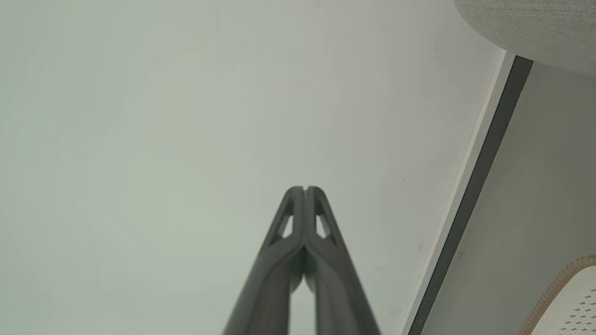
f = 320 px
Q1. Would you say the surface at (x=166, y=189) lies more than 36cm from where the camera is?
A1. yes

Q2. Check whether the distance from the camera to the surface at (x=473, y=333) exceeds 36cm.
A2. yes

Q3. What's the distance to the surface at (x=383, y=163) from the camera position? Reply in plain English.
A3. The depth of the surface at (x=383, y=163) is 71cm.

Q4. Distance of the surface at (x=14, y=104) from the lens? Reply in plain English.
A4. The depth at the surface at (x=14, y=104) is 61cm.

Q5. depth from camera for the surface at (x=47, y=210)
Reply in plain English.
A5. The z-distance from the camera to the surface at (x=47, y=210) is 72cm.

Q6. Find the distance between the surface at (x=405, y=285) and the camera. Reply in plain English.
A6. The surface at (x=405, y=285) is at a depth of 89cm.

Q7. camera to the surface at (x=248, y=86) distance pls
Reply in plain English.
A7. Looking through the camera, the surface at (x=248, y=86) is about 62cm away.

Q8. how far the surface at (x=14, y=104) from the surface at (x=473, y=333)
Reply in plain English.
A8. The straight-line distance between the surface at (x=14, y=104) and the surface at (x=473, y=333) is 111cm.

